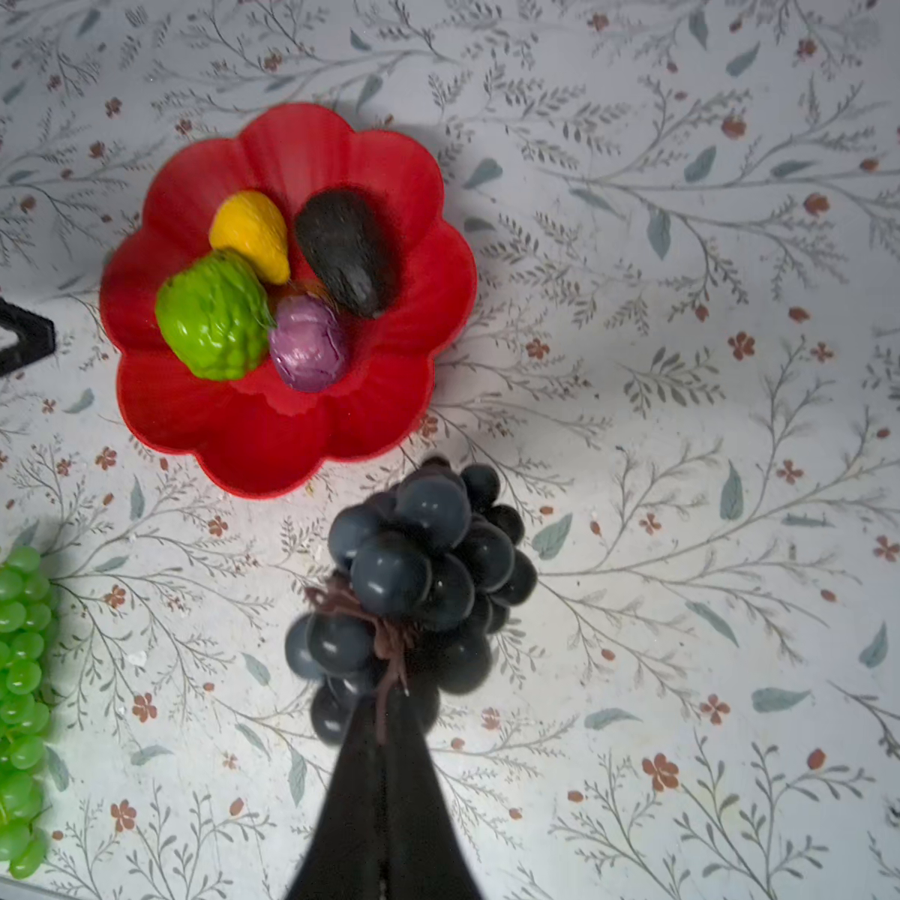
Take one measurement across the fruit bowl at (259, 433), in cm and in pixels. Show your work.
Real span ≈ 23.7 cm
Edge pixels: (199, 462), (377, 131)
Span in pixels = sqrt((377 - 199)^2 + (462 - 131)^2) = 376 px
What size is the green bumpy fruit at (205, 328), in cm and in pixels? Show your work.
Real span ≈ 6.9 cm
Edge pixels: (172, 350), (264, 290)
Span in pixels = sqrt((264 - 172)^2 + (350 - 290)^2) = 110 px
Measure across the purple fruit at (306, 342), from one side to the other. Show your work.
Real span ≈ 4.8 cm
Edge pixels: (272, 360), (340, 326)
Span in pixels = sqrt((340 - 272)^2 + (360 - 326)^2) = 76 px
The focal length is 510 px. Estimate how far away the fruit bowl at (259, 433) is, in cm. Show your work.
Distance from the camera = focal length * real span / span in pixels = 510 * 23.7 / 376 = 32.1 cm
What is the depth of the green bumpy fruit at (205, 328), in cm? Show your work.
Distance from the camera = focal length * real span / span in pixels = 510 * 6.9 / 110 = 32.0 cm
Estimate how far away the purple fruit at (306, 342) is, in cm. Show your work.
Distance from the camera = focal length * real span / span in pixels = 510 * 4.8 / 76 = 32.2 cm
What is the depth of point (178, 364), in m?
0.364
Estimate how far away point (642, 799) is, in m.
0.291
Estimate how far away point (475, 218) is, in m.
0.370
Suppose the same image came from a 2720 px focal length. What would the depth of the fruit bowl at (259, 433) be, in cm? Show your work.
Distance from the camera = focal length * real span / span in pixels = 2720 * 23.7 / 376 = 171.4 cm
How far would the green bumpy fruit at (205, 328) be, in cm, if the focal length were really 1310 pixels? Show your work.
Distance from the camera = focal length * real span / span in pixels = 1310 * 6.9 / 110 = 82.2 cm
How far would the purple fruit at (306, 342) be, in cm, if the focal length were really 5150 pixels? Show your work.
Distance from the camera = focal length * real span / span in pixels = 5150 * 4.8 / 76 = 325.3 cm
